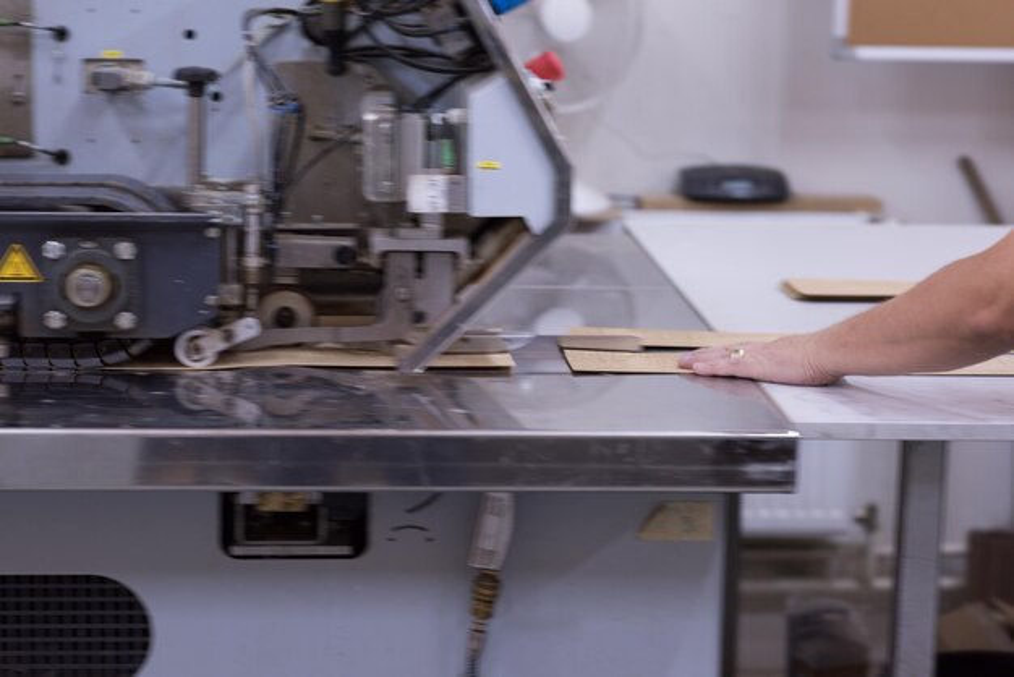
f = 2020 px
**Which is closest to the camera between the wooden board at pixel (328, 361) and the wooden plank at pixel (843, 289)?**
the wooden board

**How far apart are the wooden plank at pixel (843, 289) and the wooden board at pixel (328, 361) in real space, point to point?**
around 77 centimetres

